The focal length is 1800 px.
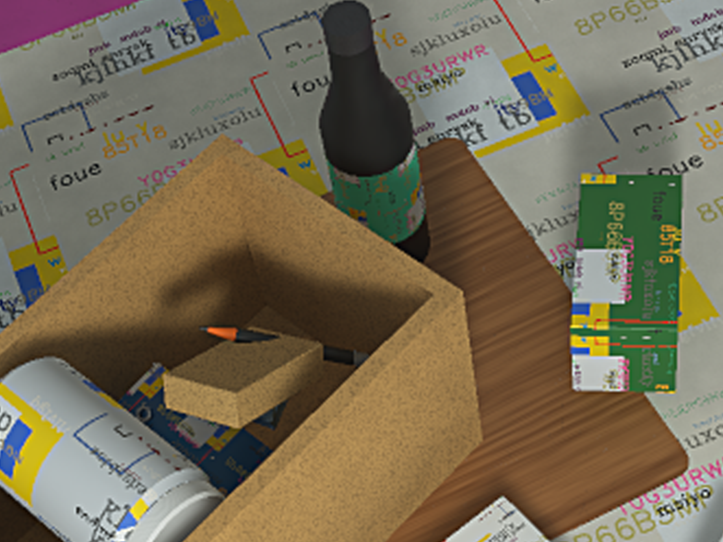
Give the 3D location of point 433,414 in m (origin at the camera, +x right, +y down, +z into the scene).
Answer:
(0.044, 0.087, 1.103)

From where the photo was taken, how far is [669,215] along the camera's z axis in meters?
1.177

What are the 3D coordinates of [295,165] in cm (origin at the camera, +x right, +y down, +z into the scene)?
(-4.9, -7.9, 134.0)

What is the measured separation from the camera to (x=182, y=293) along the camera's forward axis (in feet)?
3.858

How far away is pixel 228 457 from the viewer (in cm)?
110.7

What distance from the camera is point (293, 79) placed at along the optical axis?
139.0 cm

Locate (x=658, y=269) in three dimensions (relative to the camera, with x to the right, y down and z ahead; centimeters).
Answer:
(18.7, 0.0, 115.3)

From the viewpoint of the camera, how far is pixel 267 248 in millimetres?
1186

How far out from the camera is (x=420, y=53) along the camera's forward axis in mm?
1389

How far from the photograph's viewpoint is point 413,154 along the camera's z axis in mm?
1191

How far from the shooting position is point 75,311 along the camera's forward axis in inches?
43.15

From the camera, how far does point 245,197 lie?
3.781 ft
